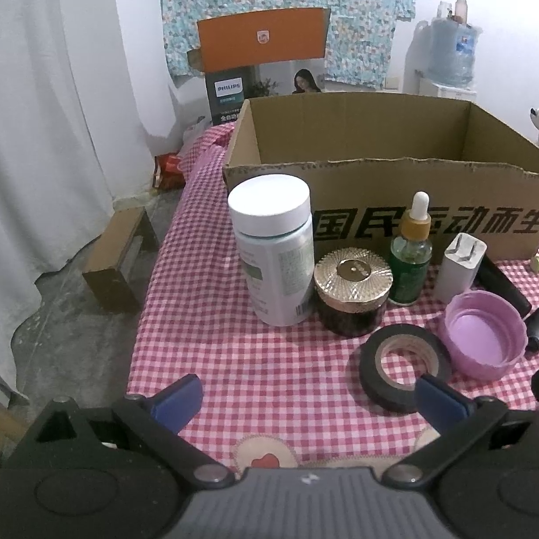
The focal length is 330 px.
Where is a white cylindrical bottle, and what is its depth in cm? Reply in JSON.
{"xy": [270, 207], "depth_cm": 18.6}
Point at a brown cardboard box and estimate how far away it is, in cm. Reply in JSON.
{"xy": [302, 138], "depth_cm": 39.7}
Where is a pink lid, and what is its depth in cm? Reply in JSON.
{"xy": [483, 331], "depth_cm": 24.4}
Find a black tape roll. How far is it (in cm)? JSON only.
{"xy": [395, 396], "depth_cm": 20.2}
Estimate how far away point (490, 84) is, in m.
1.478
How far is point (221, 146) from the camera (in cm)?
50.4
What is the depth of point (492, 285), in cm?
26.3
